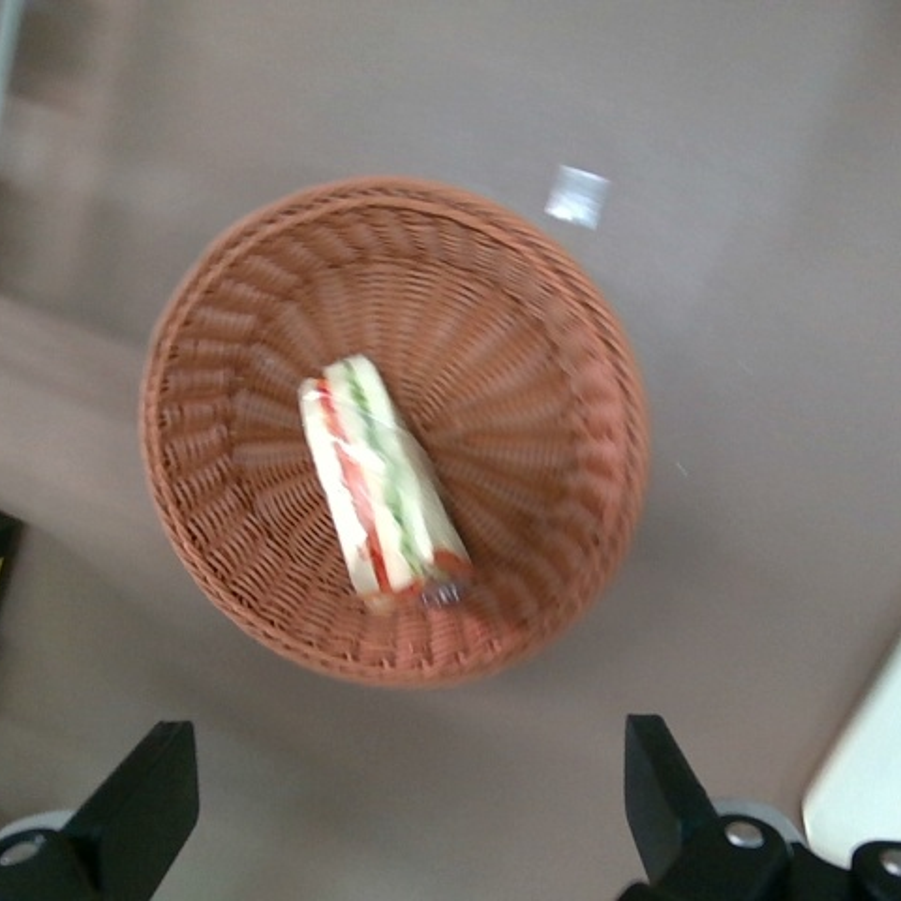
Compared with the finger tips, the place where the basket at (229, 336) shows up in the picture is higher.
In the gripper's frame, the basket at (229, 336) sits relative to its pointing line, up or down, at 8 centimetres up.
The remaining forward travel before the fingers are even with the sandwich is 22 centimetres.
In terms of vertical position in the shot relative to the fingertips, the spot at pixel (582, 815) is further down.
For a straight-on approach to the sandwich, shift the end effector 3 centimetres left and 1 centimetre up.
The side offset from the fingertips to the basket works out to 12 centimetres left.
